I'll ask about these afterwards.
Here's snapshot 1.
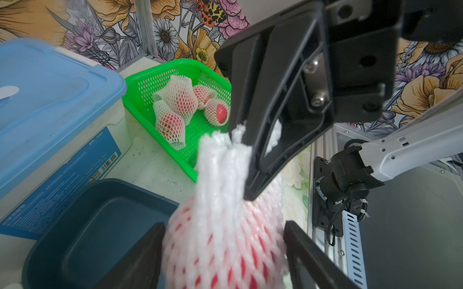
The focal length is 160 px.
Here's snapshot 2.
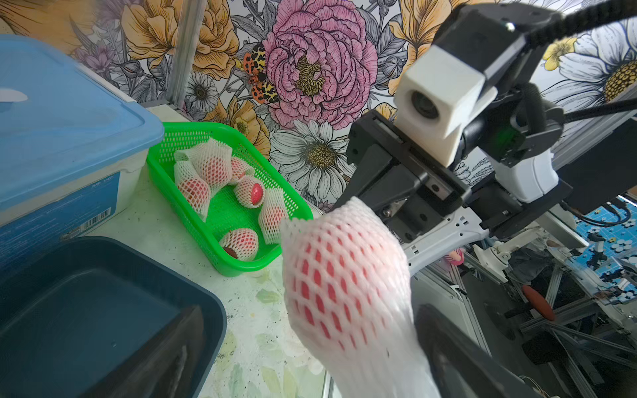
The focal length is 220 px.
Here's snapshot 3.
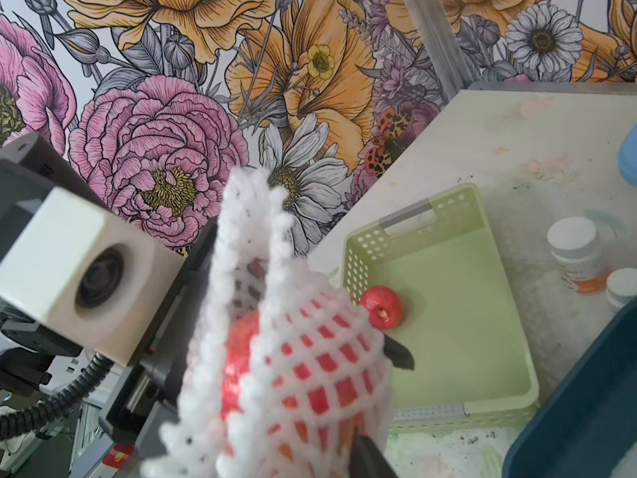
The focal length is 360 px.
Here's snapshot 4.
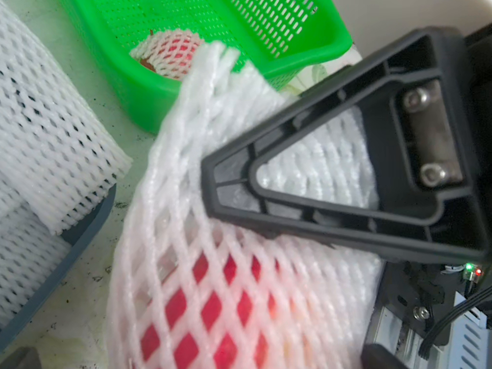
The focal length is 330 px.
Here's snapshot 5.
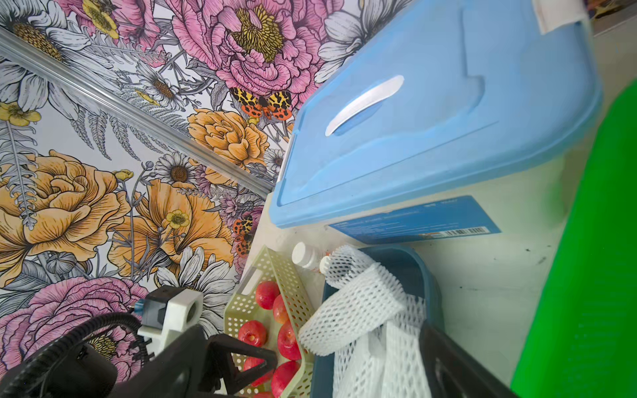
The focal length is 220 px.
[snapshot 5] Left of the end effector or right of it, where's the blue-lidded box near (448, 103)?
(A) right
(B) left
A
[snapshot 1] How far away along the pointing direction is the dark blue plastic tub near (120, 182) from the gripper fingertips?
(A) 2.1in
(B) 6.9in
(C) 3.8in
B
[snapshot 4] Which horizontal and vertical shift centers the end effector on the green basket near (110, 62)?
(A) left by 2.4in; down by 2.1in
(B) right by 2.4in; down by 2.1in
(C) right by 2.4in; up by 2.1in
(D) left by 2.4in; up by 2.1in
D
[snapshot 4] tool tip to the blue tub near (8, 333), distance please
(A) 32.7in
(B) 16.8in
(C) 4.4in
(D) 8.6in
C
